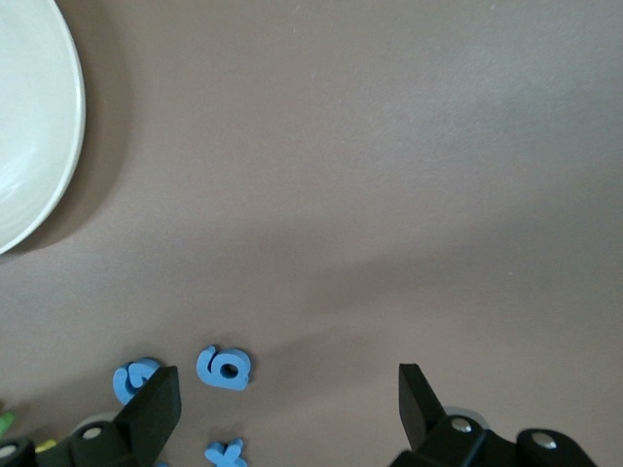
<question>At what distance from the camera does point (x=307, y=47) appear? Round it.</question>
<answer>Approximately 22 cm.</answer>
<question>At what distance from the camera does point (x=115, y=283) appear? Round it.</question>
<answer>Approximately 24 cm.</answer>
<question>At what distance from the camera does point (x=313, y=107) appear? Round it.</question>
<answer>Approximately 22 cm.</answer>
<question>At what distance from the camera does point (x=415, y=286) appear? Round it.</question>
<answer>Approximately 24 cm.</answer>
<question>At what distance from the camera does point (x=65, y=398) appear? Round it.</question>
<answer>Approximately 25 cm.</answer>
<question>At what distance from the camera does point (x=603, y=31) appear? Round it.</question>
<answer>Approximately 21 cm.</answer>
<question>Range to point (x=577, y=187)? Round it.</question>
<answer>I'd estimate 22 cm.</answer>
